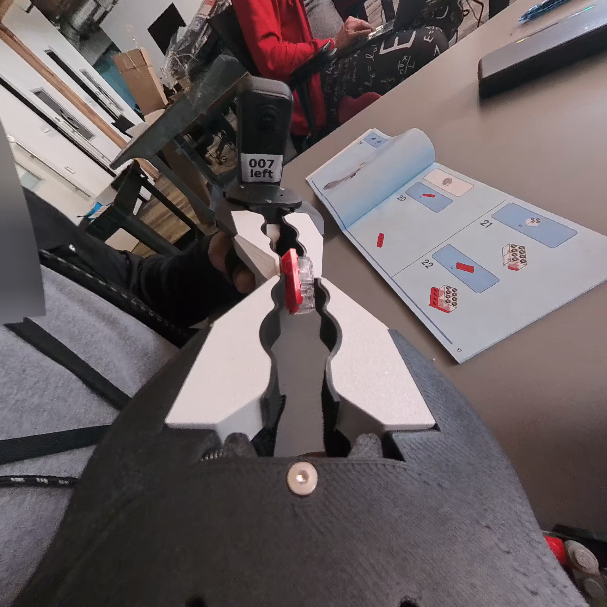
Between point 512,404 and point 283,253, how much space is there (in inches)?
7.95

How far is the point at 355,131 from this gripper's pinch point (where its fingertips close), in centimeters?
39.3

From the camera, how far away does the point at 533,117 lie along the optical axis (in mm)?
251

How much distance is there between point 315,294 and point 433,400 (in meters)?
0.09

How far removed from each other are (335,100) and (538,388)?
125.2 cm

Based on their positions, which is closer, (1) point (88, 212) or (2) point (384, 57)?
(2) point (384, 57)

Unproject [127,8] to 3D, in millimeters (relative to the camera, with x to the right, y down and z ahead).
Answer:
(-3095, -5207, 4488)

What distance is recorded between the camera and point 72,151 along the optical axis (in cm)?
399.1

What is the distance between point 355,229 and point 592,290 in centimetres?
20.2

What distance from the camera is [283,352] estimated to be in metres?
0.27

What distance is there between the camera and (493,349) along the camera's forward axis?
173 mm

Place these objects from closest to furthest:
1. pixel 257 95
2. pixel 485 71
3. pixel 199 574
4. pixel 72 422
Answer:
pixel 199 574 → pixel 257 95 → pixel 72 422 → pixel 485 71

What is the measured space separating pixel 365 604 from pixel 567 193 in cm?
28.5

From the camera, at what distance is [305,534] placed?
0.142 ft

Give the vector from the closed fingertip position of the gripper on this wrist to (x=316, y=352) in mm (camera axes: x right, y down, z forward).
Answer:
(14, 62, 93)

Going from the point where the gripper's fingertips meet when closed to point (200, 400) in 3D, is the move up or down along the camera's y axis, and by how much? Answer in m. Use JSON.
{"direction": "down", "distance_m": 0.041}

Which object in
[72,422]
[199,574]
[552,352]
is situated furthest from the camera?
[72,422]

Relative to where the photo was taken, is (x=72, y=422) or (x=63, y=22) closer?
(x=72, y=422)

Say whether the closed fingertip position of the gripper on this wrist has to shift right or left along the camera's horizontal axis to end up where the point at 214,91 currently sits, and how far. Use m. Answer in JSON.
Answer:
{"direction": "left", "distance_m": 0.469}

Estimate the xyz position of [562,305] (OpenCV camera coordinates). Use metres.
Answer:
(0.168, 0.002, 0.165)

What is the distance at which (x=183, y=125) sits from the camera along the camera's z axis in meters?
1.49

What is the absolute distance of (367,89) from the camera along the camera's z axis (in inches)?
37.61

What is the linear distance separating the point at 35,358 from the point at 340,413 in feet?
0.93

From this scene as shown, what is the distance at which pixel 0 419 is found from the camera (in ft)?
0.64

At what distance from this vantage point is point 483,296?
7.57 inches

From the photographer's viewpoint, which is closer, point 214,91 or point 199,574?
point 199,574

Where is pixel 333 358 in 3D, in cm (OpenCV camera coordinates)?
(1.0, 1.8, 8.4)
